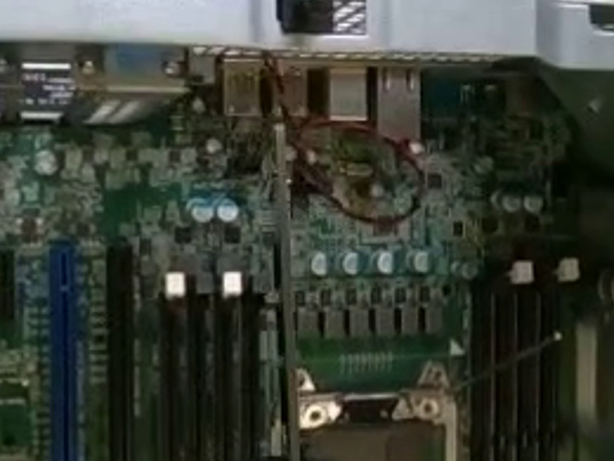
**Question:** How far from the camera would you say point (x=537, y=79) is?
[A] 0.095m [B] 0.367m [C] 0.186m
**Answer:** B

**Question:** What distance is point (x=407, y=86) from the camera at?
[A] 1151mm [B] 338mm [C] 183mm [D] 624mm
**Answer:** B

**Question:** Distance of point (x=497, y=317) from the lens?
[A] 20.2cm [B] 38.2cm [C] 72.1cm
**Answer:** B

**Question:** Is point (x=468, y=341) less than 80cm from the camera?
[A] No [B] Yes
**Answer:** B

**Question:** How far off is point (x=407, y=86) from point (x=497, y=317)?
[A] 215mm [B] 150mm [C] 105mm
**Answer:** C

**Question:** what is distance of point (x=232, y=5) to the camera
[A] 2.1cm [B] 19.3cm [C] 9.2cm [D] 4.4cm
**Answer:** B

